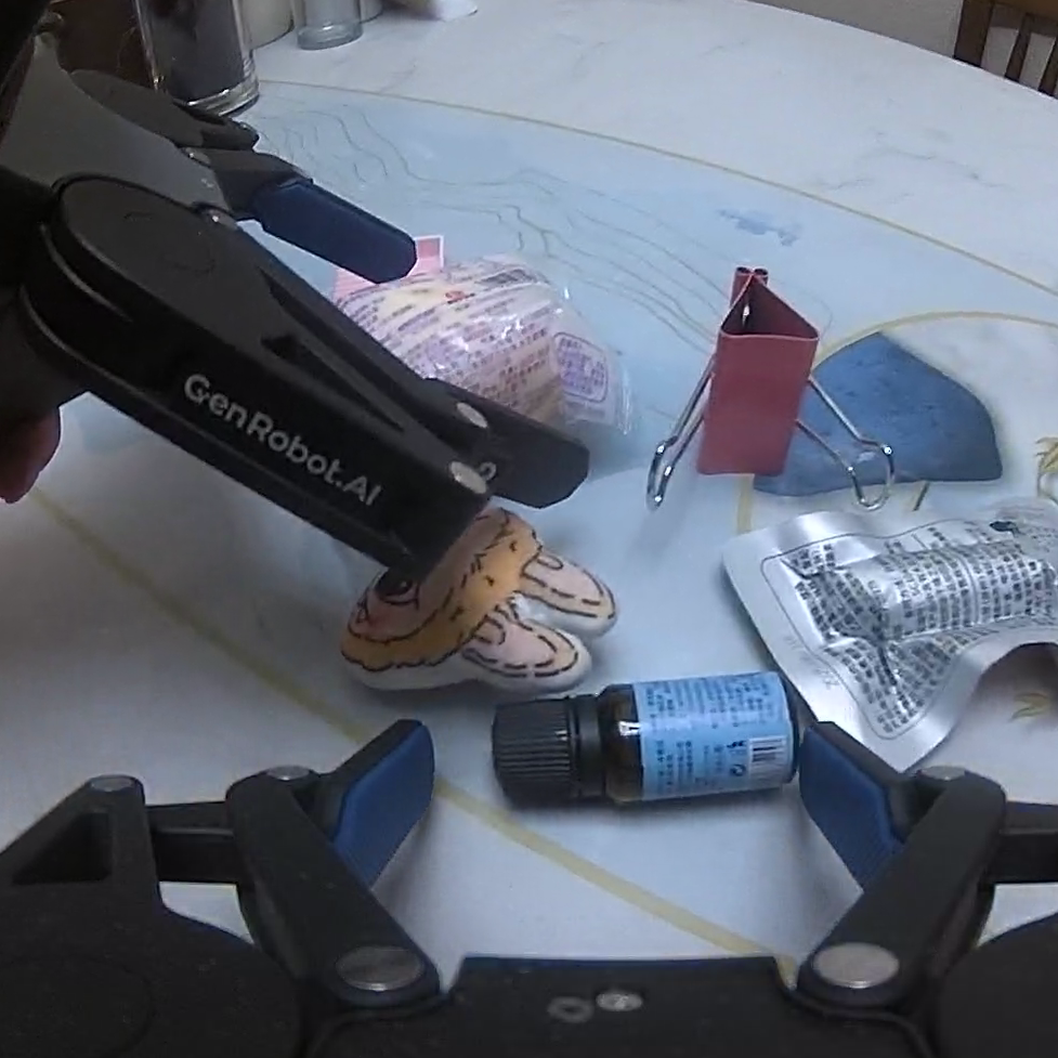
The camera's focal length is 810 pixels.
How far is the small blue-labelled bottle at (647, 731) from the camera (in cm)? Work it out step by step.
Actual size ≈ 2.3 cm
Edge pixels: (643, 683), (655, 799)
Apparent size = √((655 − 643)² + (799 − 683)²) = 117 px
Depth = focal length × actual size / apparent size = 810 × 2.3 / 117 = 15.9 cm
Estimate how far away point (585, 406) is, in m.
0.210
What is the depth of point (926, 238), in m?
0.314
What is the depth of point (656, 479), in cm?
21.5
